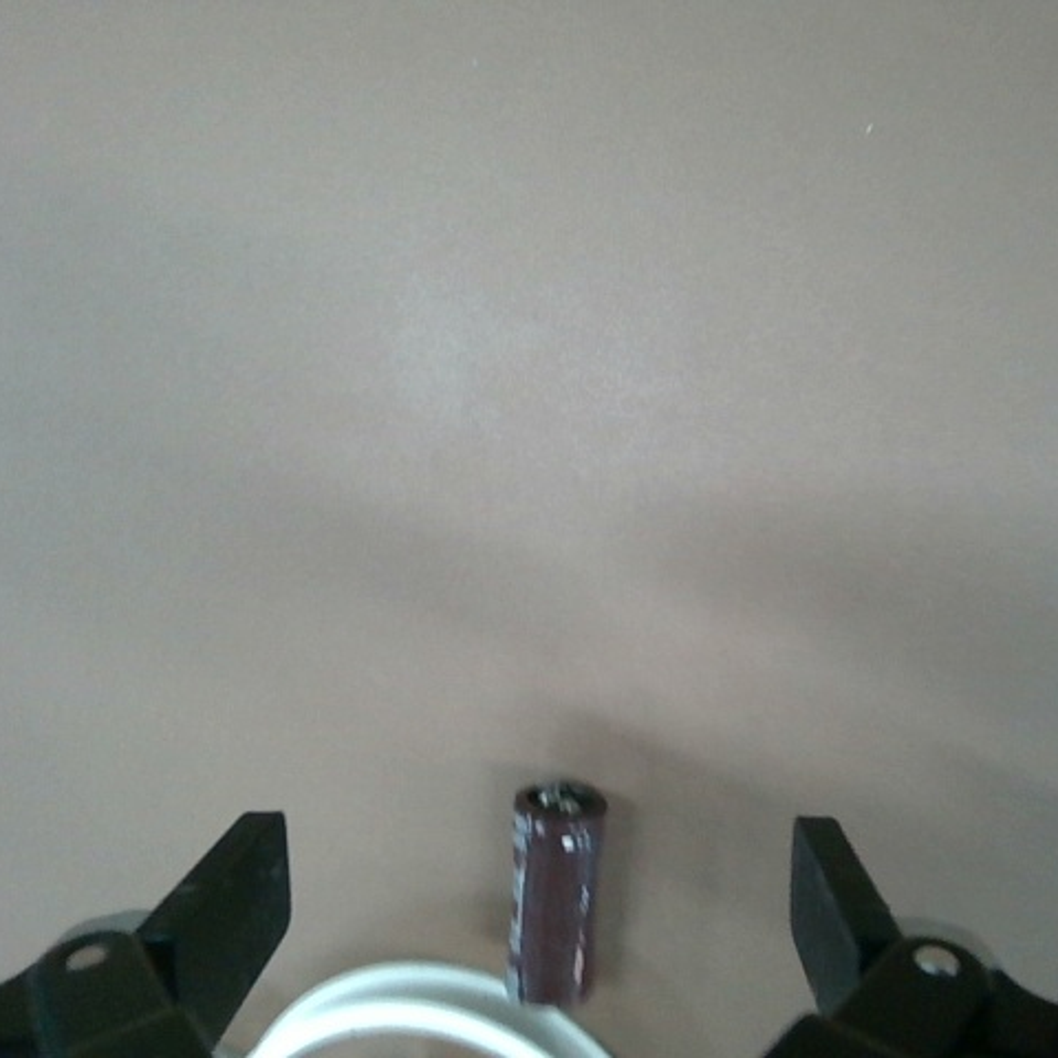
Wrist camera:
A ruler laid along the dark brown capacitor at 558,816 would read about 67mm.
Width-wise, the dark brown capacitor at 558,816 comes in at 25mm.
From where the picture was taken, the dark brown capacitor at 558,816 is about 259mm away.
